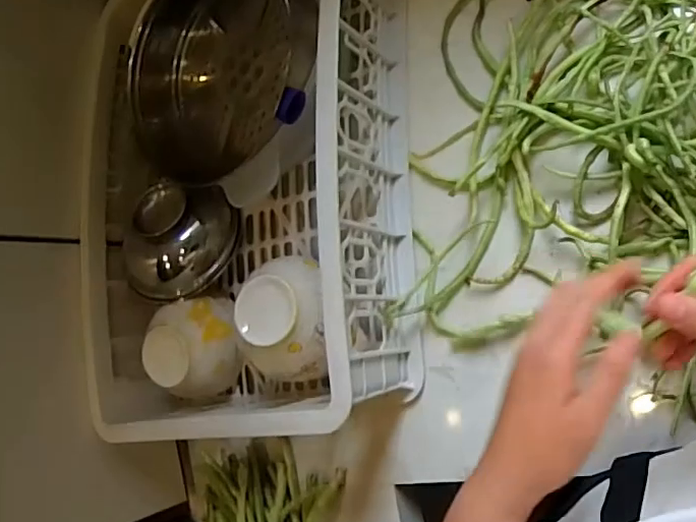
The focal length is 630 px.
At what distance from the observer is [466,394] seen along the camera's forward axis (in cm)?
57.8

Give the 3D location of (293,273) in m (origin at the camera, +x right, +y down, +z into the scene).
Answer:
(-0.050, 0.010, 0.562)

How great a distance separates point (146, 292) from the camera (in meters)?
0.68

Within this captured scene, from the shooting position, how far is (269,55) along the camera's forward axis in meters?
0.64

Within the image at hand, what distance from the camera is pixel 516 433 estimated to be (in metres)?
0.33

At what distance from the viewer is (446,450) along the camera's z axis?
584 mm

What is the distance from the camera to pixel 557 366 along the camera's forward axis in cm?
32.9

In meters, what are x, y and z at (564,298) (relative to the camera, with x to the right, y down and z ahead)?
(0.125, 0.021, 0.346)

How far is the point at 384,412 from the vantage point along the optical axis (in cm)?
62.4

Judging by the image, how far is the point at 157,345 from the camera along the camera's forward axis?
61.8 cm

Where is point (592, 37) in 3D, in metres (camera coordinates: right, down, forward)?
(0.215, -0.225, 0.547)

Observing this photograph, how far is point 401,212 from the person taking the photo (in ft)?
2.02
